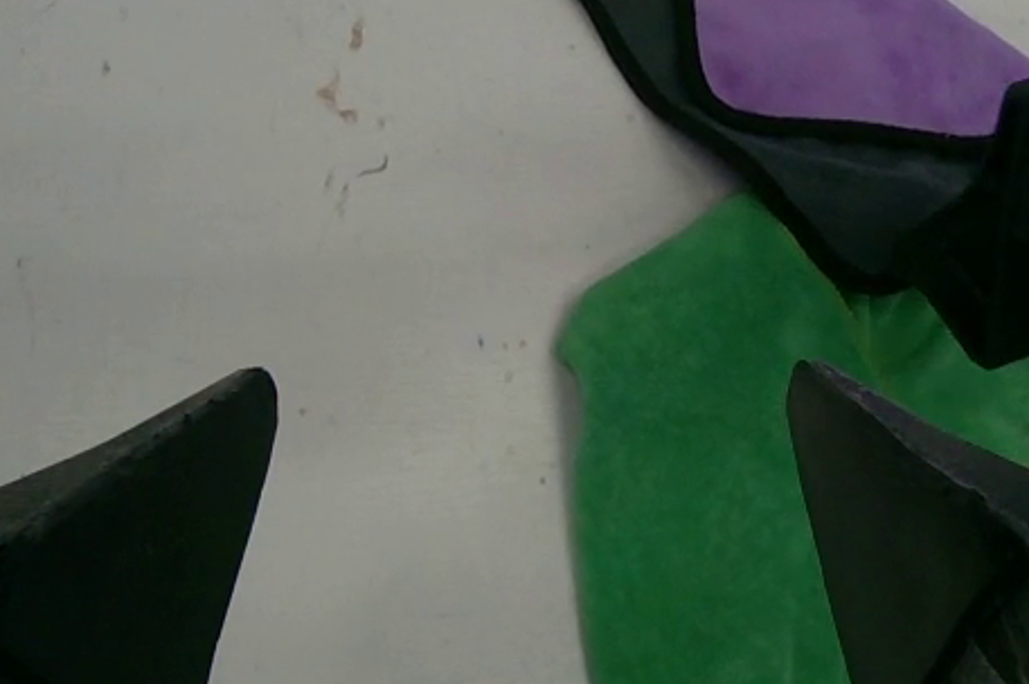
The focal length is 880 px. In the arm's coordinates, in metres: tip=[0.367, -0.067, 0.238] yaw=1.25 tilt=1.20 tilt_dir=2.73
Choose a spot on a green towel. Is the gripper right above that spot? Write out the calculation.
Green towel: pixel (714, 662)
Where the gripper would land: (422, 476)
Gap right in the picture ≈ 0.121 m
Gap up in the picture ≈ -0.072 m
Picture right, in the arm's axes = (cos(yaw), sin(yaw)) = (cos(1.25), sin(1.25)) = (0.315, 0.949)
Picture up, in the arm's axes = (-sin(yaw), cos(yaw)) = (-0.949, 0.315)
Move = gap right * picture right + gap up * picture up = 0.121 * (0.315, 0.949) + (-0.072) * (-0.949, 0.315) = (0.106, 0.092) m
Goal = tip + move = (0.367, -0.067) + (0.106, 0.092) = (0.473, 0.025) m
Distance to move = sqrt(0.106^2 + 0.092^2) = 0.140 m
Lined up (within 0.02 m)? 0.140 >= 0.02, so no
